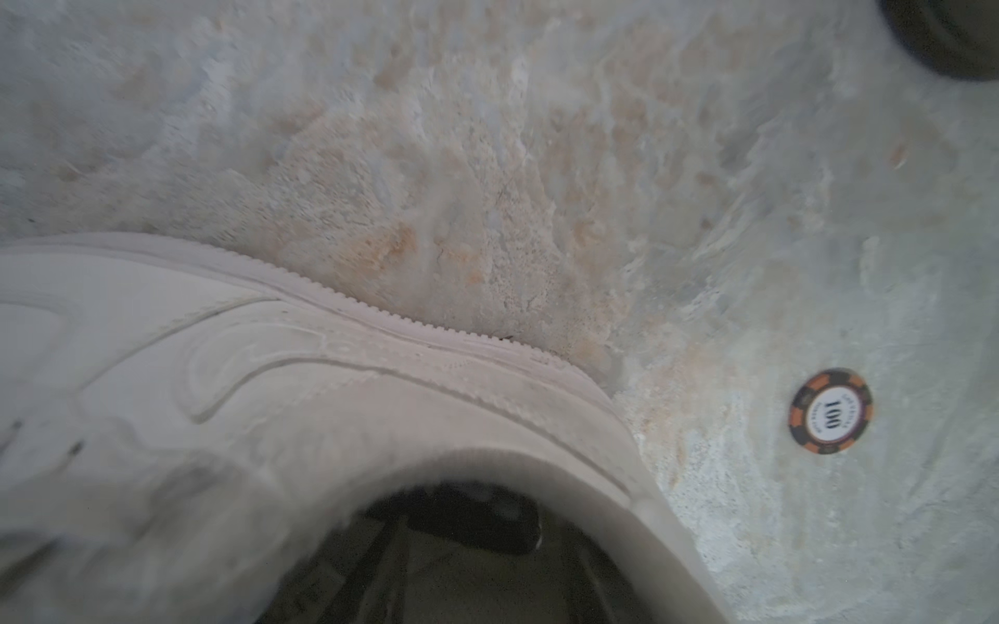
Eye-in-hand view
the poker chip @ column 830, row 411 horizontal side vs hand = Right.
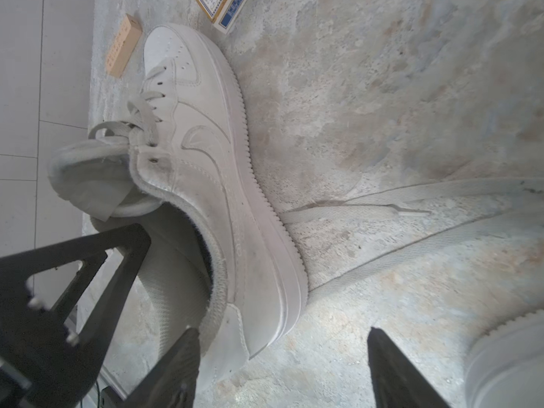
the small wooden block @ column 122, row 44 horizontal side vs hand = Left.
